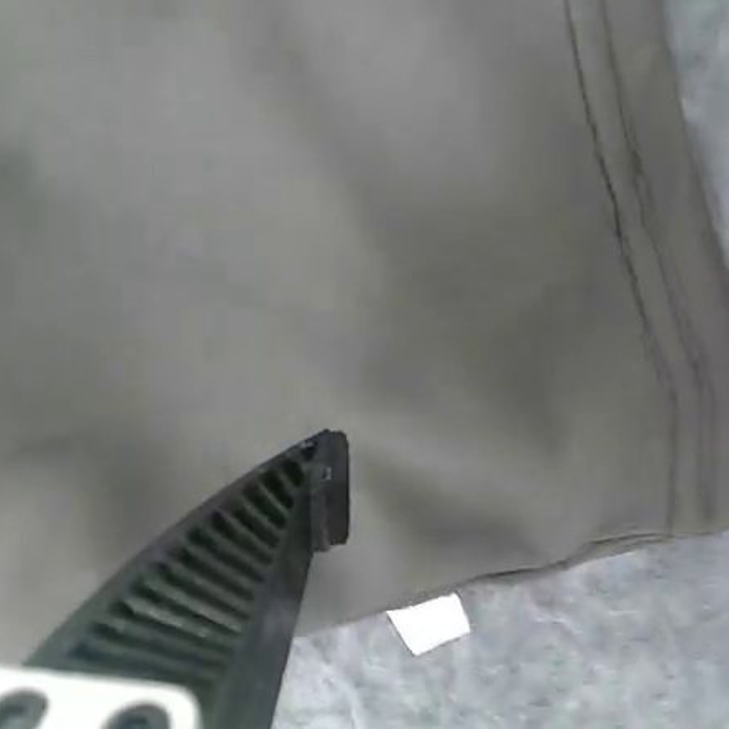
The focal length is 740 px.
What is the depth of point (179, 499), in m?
0.17
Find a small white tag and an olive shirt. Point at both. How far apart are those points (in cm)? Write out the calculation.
Small white tag: at (427, 623), depth ≈ 17.2 cm
Olive shirt: at (270, 237), depth ≈ 16.6 cm
Difference across the image ≈ 9.6 cm
Depth difference = 17.2 − 16.6 = 0.6 cm
Straight-line distance = √(difference across the image² + depth difference²) = √(9.6² + 0.6²) = 9.6 cm
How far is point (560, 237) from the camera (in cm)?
15.9
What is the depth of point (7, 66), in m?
0.17
